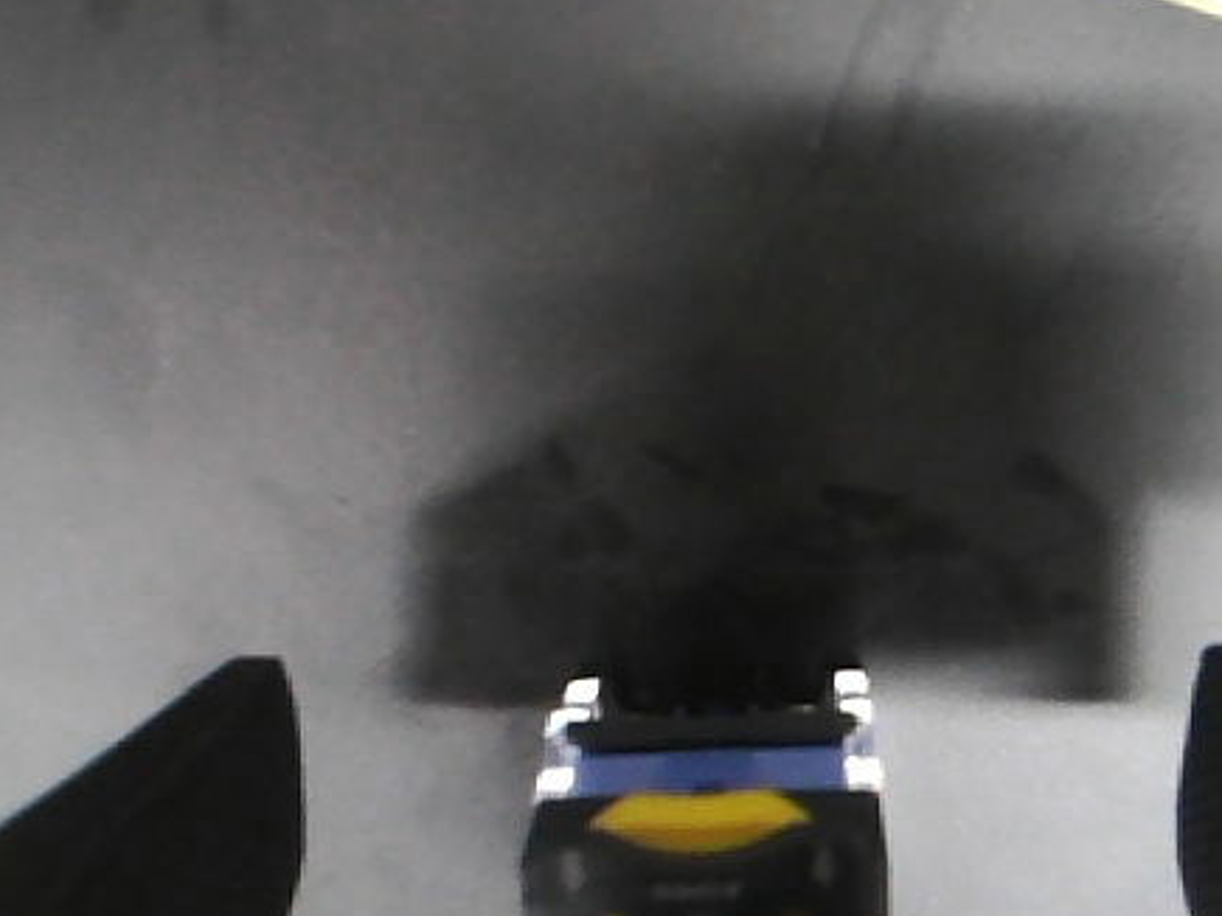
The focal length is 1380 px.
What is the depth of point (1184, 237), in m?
0.139
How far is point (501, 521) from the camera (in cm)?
14.6
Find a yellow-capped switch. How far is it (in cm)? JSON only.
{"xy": [672, 824], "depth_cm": 11.2}
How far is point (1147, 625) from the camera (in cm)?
14.7
